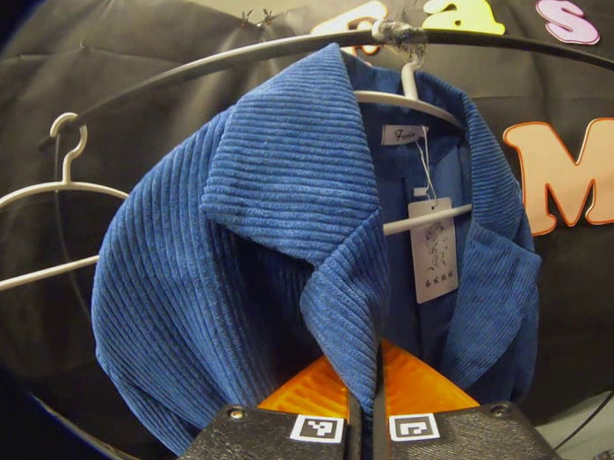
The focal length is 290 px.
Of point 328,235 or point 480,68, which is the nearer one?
point 328,235

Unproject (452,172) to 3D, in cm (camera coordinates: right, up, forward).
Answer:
(11.3, 5.1, 19.4)

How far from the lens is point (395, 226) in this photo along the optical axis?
17.4 centimetres

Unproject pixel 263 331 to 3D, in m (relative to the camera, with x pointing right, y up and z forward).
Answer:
(-0.020, -0.048, 0.111)

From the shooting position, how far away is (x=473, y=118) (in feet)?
0.53

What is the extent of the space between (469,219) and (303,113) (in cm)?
16.3

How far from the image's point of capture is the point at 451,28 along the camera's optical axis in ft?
1.61

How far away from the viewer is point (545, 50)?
141mm

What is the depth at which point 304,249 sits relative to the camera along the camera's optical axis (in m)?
0.09

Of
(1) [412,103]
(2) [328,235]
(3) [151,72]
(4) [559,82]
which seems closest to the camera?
(2) [328,235]

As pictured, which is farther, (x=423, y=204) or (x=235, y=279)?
(x=423, y=204)

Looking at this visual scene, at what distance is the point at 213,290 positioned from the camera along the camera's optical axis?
0.10m

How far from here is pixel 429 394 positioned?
0.258ft

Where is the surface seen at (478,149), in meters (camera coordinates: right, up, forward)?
(0.121, 0.066, 0.167)

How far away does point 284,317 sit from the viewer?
119 millimetres

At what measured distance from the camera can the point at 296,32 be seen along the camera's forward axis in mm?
795

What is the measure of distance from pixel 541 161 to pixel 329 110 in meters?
0.59

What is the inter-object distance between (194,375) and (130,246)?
0.227 feet

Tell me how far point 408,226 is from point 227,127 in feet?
0.44

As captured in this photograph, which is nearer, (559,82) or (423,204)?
(423,204)

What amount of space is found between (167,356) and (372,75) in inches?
8.67

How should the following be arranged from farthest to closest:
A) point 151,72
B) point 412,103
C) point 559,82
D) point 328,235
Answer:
point 151,72 → point 559,82 → point 412,103 → point 328,235

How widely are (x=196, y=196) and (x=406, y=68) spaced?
178mm
